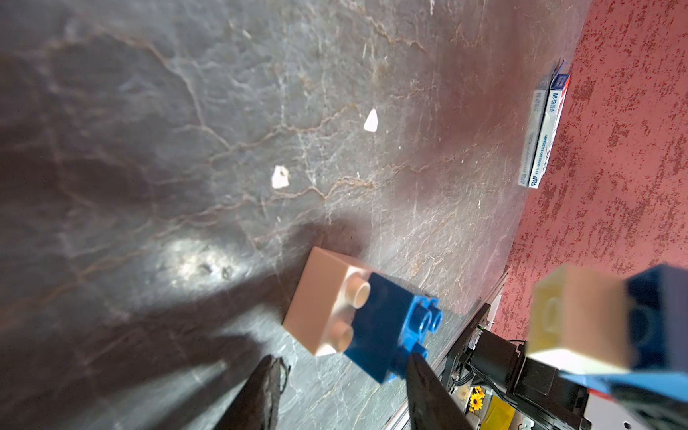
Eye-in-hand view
depth of point (111, 155): 5.3cm.
the white square brick at (326, 304) distance to camera: 9.6cm.
range delta point (477, 40) minus point (147, 306): 10.4cm.
the blue square brick at (388, 330) depth: 9.7cm.
point (533, 378) distance to camera: 35.9cm.
